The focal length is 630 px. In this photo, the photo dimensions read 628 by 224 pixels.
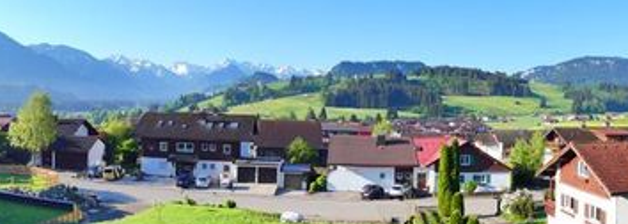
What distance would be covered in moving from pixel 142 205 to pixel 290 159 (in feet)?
66.4

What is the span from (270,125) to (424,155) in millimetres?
17443

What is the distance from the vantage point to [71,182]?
53.4 metres

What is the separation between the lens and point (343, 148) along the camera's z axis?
57630mm

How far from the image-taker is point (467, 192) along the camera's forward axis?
52.3 m

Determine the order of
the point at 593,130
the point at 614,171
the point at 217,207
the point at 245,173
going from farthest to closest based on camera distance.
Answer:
the point at 593,130
the point at 245,173
the point at 217,207
the point at 614,171

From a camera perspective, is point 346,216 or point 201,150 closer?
point 346,216

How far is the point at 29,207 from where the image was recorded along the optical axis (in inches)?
1489

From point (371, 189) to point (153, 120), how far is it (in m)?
26.6

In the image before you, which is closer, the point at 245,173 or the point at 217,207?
the point at 217,207

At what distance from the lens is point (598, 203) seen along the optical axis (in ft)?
103

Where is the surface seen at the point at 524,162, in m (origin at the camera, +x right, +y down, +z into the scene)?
(18.24, 4.40, 57.42)

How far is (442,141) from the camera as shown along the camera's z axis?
2316 inches

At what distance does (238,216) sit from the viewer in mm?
36497

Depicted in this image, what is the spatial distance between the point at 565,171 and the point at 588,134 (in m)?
36.2

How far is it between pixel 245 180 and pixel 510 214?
86.3 feet

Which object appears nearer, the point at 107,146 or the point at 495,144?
the point at 107,146

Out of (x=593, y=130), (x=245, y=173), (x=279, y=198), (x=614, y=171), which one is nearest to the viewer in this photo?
(x=614, y=171)

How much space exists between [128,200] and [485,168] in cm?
3006

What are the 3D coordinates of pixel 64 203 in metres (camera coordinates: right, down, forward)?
(-15.68, 5.74, 38.03)

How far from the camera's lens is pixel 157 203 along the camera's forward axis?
1699 inches

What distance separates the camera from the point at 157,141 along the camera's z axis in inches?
2485

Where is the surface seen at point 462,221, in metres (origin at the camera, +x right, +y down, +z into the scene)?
(6.82, 5.09, 30.30)
